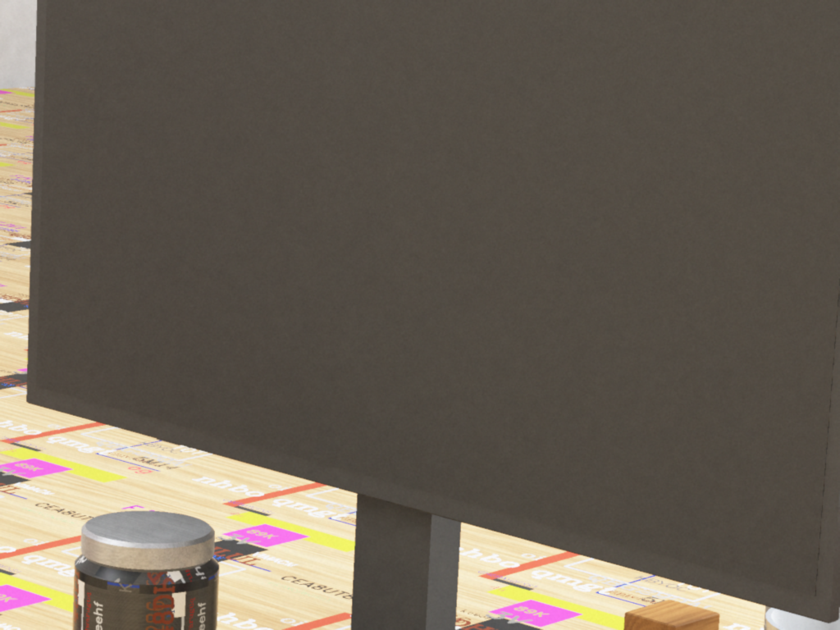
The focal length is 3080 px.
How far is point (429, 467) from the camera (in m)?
1.645
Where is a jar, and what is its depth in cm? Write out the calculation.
Location: (146, 573)
Edge pixels: (74, 570), (218, 570)
Size in pixels = 218 - 74 = 144 px
True size ≈ 7.3 cm
Depth = focal length * true size / size in pixels = 3080 * 7.3 / 144 = 156.1 cm
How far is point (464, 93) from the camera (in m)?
1.600
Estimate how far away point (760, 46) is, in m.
1.472
